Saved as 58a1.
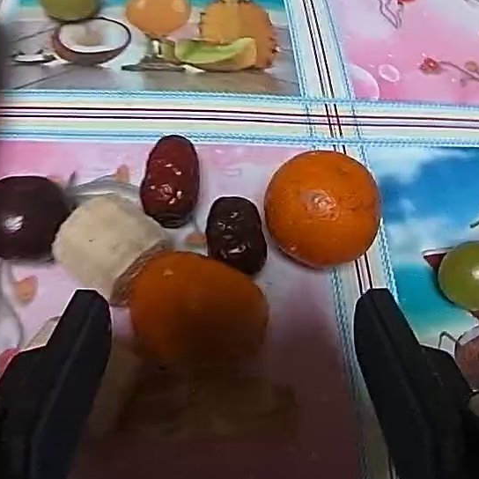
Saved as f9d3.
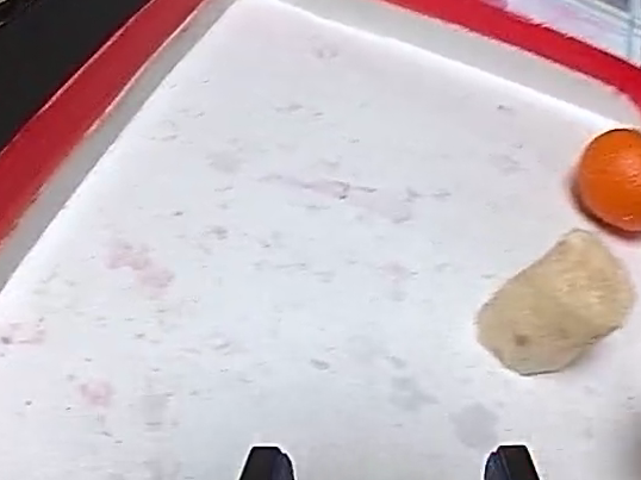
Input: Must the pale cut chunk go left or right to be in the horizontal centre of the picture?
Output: left
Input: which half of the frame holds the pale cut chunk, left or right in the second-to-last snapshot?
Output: left
